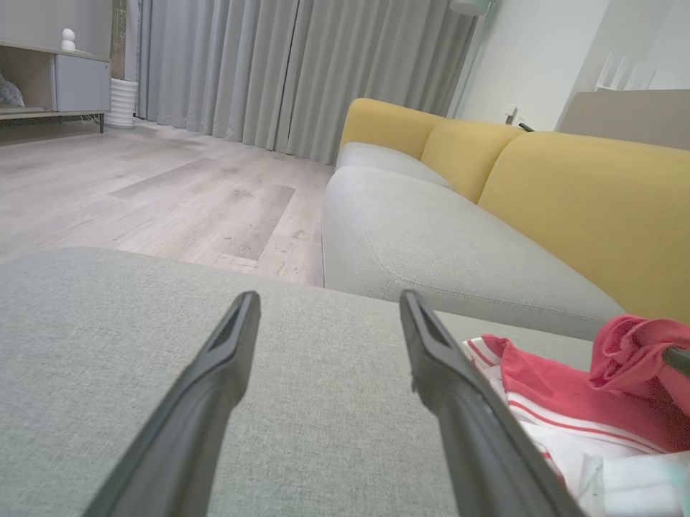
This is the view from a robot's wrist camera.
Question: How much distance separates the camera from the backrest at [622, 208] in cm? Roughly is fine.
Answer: roughly 85 cm

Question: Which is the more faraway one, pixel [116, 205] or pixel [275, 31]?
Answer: pixel [275, 31]

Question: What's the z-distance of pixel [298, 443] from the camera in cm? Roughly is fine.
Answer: roughly 20 cm

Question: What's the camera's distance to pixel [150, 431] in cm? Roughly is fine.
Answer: roughly 6 cm

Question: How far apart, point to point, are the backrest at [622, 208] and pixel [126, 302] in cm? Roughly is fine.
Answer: roughly 103 cm

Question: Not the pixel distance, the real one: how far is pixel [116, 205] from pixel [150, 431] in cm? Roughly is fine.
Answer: roughly 159 cm

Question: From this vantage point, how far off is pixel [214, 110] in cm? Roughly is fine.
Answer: roughly 335 cm

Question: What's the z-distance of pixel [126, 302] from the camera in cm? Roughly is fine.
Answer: roughly 29 cm

